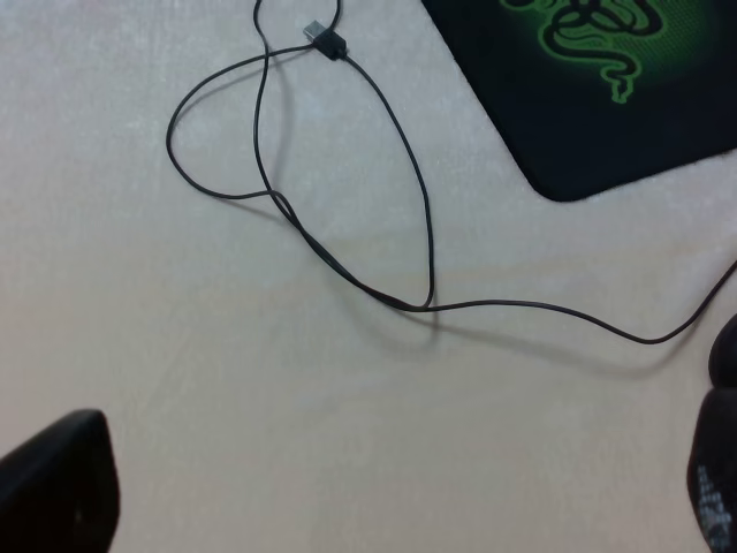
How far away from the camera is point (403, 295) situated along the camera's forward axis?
377 mm

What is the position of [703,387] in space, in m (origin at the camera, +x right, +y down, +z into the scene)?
(0.165, 0.054, 0.353)

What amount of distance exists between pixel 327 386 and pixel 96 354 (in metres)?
0.120

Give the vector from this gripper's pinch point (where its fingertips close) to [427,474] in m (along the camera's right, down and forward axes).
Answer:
(0.022, 0.061, 0.207)

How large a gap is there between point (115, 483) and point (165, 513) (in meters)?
0.215

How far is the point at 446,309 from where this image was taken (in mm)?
374

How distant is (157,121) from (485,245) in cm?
21.8

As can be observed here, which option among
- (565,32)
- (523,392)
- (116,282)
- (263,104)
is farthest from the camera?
(565,32)

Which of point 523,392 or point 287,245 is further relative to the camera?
point 287,245

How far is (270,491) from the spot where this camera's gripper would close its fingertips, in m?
0.220

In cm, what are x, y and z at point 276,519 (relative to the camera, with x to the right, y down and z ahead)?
(-4.4, 10.9, 32.0)

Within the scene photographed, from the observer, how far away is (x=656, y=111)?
44.3 centimetres

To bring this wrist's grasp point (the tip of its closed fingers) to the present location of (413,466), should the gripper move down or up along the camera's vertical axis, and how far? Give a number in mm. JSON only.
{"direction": "down", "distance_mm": 58}

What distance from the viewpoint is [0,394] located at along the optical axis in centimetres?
34.9

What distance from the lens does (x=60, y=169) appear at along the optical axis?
41.8cm

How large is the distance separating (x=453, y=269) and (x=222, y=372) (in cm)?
13.5

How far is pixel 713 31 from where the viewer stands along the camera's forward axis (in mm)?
479

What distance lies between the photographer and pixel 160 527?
0.318m

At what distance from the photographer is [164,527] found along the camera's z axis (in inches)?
12.53

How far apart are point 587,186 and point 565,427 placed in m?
0.150

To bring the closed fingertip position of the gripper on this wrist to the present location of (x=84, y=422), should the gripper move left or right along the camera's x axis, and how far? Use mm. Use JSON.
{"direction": "left", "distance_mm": 50}

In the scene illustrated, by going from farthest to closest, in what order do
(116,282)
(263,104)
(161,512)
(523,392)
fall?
(263,104) → (116,282) → (523,392) → (161,512)

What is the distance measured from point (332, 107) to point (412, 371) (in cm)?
18.6

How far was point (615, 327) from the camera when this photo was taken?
1.209 ft

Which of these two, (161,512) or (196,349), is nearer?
(161,512)

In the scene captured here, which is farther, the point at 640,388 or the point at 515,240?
the point at 515,240

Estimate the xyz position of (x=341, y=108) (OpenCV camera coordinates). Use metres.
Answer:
(-0.021, -0.109, 0.444)
